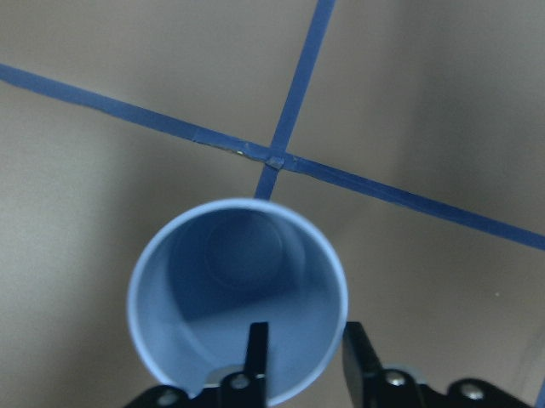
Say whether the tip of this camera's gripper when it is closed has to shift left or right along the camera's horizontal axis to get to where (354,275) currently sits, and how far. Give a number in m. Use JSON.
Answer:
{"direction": "right", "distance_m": 0.041}

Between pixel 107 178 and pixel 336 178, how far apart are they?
143 millimetres

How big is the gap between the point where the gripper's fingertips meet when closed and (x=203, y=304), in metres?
0.080

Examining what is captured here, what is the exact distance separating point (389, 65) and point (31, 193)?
0.774 ft

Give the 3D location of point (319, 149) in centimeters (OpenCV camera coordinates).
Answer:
(2.8, -3.5, 25.4)

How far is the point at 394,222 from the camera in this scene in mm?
266

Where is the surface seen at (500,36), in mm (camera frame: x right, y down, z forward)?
(150, -112, 262)

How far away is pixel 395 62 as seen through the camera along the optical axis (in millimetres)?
255

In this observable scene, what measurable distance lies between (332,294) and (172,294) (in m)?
0.081

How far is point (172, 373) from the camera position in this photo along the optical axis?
0.125 metres

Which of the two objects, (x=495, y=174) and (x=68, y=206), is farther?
(x=495, y=174)

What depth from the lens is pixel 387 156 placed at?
0.855 ft

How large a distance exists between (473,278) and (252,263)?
0.157m

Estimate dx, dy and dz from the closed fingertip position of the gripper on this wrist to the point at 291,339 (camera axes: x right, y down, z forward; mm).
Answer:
(-4, 7, 29)

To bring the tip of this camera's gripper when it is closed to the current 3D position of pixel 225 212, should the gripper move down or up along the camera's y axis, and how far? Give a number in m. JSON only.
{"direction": "up", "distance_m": 0.053}

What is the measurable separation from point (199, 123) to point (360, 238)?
0.422 ft

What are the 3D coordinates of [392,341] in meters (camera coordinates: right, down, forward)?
(0.082, 0.097, 0.275)

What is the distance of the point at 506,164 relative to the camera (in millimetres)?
272

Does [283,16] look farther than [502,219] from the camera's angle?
No

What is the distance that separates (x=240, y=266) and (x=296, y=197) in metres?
0.057

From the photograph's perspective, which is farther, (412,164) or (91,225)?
(412,164)

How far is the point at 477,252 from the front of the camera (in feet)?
0.907

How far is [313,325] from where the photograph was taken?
186 millimetres

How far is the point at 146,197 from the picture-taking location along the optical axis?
24.4cm

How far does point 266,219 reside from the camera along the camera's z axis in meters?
0.247
